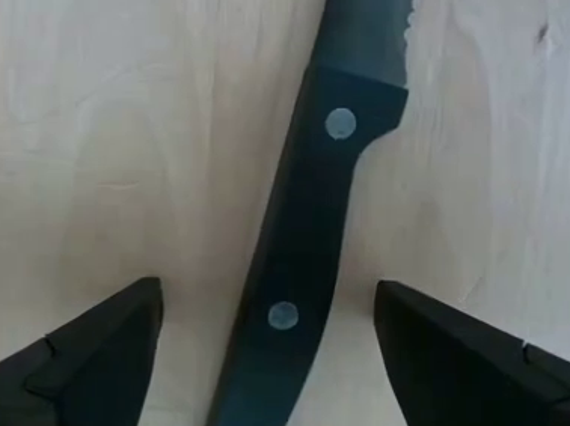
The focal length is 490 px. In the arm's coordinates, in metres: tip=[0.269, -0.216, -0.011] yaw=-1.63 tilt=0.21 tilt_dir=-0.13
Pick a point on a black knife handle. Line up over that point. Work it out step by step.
Black knife handle: pixel (290, 301)
Where the gripper would land: (264, 300)
Error right in the image: about 0.005 m
Error up in the image: about 0.002 m
Image right, in the arm's axes = (cos(yaw), sin(yaw)) = (cos(-1.63), sin(-1.63)) = (-0.059, -0.998)
Image up, in the arm's axes = (-sin(yaw), cos(yaw)) = (0.998, -0.059)
Move = error right * image right + error up * image up = 0.005 * (-0.059, -0.998) + 0.002 * (0.998, -0.059) = (0.002, -0.005) m
Goal = tip + move = (0.269, -0.216) + (0.002, -0.005) = (0.271, -0.221) m
Length of the move = sqrt(0.002^2 + (-0.005)^2) = 0.005 m
Lined up before moving (within 0.02 m)? 0.005 < 0.02, so yes
